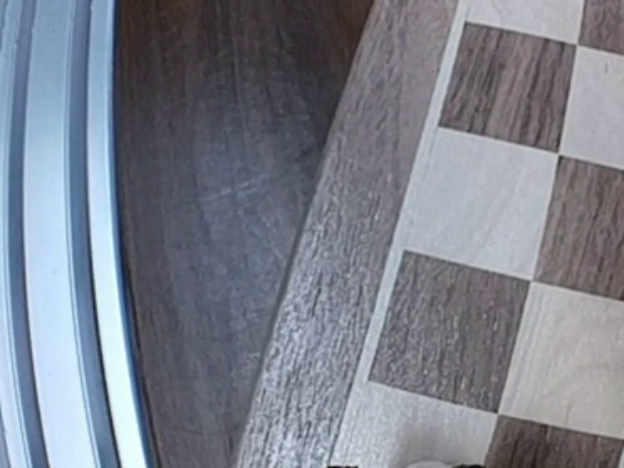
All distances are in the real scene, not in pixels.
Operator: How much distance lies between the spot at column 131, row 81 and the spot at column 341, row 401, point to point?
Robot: 5.0 in
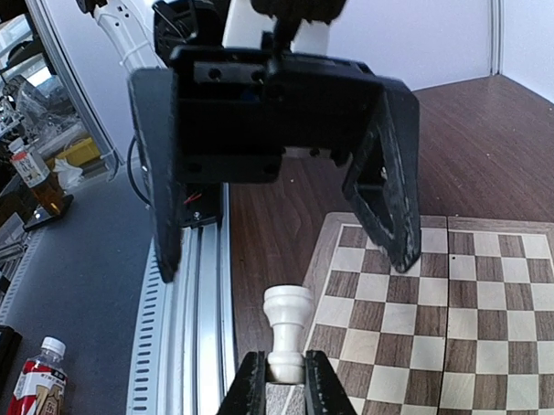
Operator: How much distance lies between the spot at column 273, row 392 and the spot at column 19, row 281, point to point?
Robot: 22.3 in
